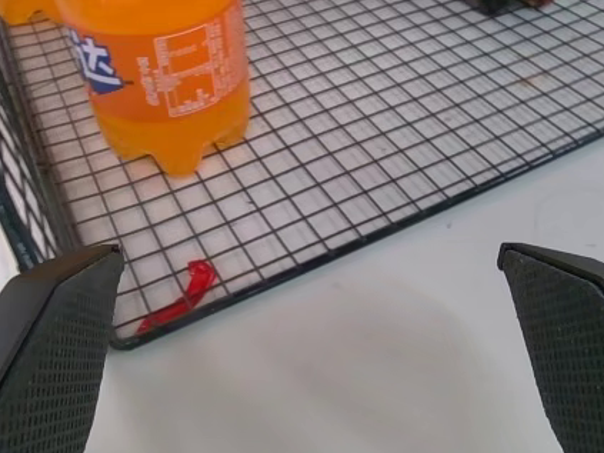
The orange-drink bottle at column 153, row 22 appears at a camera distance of 0.167 m.
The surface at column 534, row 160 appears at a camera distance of 0.219 m.
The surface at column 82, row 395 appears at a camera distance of 0.082 m.
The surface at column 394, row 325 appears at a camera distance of 0.177 m.
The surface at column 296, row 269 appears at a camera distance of 0.191 m.
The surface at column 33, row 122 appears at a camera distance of 0.243 m.
